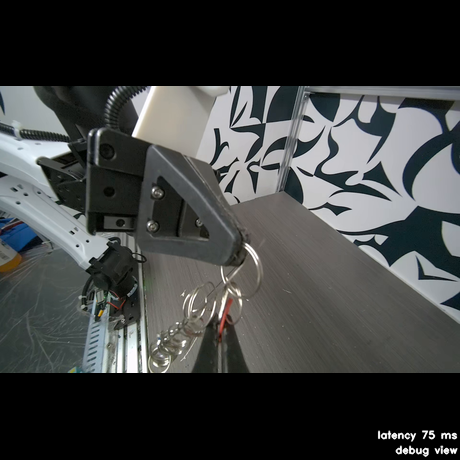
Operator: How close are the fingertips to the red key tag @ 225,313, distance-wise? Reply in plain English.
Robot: From the end effector fingertips to the red key tag @ 225,313 it is 0.9 cm.
